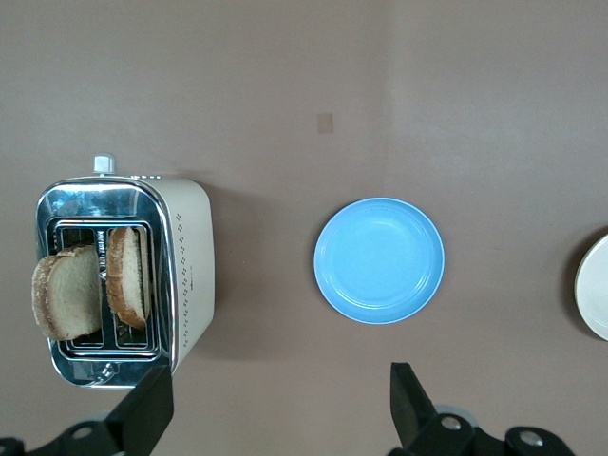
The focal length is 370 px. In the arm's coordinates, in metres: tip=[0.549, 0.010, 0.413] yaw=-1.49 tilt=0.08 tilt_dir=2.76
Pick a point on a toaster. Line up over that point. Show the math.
Toaster: at (167, 209)
Spot straight below the gripper: (310, 228)
Gap right in the picture ≈ -0.154 m
Gap up in the picture ≈ 0.050 m
Picture right, in the arm's axes = (cos(yaw), sin(yaw)) = (cos(-1.49), sin(-1.49)) = (0.081, -0.997)
Picture up, in the arm's axes = (-sin(yaw), cos(yaw)) = (0.997, 0.081)
Move = gap right · picture right + gap up · picture up = -0.154 · (0.081, -0.997) + 0.050 · (0.997, 0.081) = (0.037, 0.158) m
New position = tip + move = (0.549, 0.010) + (0.037, 0.158) = (0.586, 0.168) m
Distance to move = √(0.037² + 0.158²) = 0.162 m
Already lined up (within 0.02 m)? 0.162 ≥ 0.02, so no
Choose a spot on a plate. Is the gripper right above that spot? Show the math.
Plate: at (378, 252)
Spot straight below the gripper: (310, 228)
Gap right in the picture ≈ 0.105 m
Gap up in the picture ≈ -0.038 m
Picture right, in the arm's axes = (cos(yaw), sin(yaw)) = (cos(-1.49), sin(-1.49)) = (0.081, -0.997)
Picture up, in the arm's axes = (-sin(yaw), cos(yaw)) = (0.997, 0.081)
Move = gap right · picture right + gap up · picture up = 0.105 · (0.081, -0.997) + (-0.038) · (0.997, 0.081) = (-0.029, -0.108) m
New position = tip + move = (0.549, 0.010) + (-0.029, -0.108) = (0.520, -0.098) m
Distance to move = √((-0.029)² + (-0.108)²) = 0.112 m
Lined up (within 0.02 m)? 0.112 ≥ 0.02, so no
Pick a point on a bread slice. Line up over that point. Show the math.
Bread slice: at (66, 294)
Spot straight below the gripper: (310, 228)
Gap right in the picture ≈ -0.257 m
Gap up in the picture ≈ -0.036 m
Picture right, in the arm's axes = (cos(yaw), sin(yaw)) = (cos(-1.49), sin(-1.49)) = (0.081, -0.997)
Picture up, in the arm's axes = (-sin(yaw), cos(yaw)) = (0.997, 0.081)
Move = gap right · picture right + gap up · picture up = -0.257 · (0.081, -0.997) + (-0.036) · (0.997, 0.081) = (-0.057, 0.253) m
New position = tip + move = (0.549, 0.010) + (-0.057, 0.253) = (0.492, 0.263) m
Distance to move = √((-0.057)² + 0.253²) = 0.259 m
Already lined up (within 0.02 m)? 0.259 ≥ 0.02, so no
